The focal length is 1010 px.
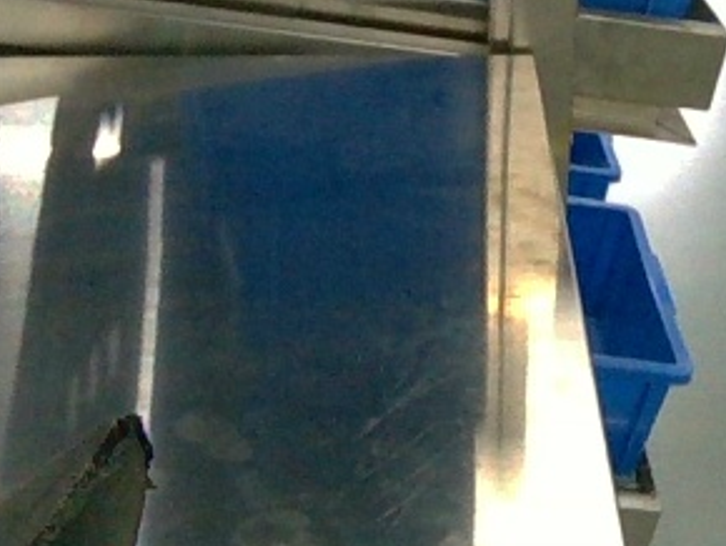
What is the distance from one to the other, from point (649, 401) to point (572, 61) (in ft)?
1.566

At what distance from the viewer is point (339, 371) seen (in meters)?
0.446

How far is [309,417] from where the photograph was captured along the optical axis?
422 millimetres

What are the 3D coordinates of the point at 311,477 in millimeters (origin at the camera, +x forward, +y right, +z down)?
(393, -19, 78)

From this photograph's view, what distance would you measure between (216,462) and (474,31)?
0.486 metres

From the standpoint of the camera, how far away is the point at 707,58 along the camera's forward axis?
79.5 centimetres

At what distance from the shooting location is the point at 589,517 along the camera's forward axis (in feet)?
1.203

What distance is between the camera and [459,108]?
0.678 metres

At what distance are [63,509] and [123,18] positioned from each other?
0.731 metres

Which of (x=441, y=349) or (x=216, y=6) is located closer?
(x=441, y=349)

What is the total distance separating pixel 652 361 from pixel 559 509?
814 millimetres

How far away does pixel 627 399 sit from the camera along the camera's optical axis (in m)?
1.082

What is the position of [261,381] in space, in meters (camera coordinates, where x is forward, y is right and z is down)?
(0.443, -0.043, 0.047)

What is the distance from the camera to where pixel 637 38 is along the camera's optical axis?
793 mm

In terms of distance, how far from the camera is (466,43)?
2.530 feet

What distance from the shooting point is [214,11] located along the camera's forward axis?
30.90 inches

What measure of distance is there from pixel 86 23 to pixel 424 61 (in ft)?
0.845

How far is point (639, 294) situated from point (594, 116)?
449 millimetres

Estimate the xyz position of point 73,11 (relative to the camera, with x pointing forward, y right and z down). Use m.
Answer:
(0.770, -0.216, -0.197)
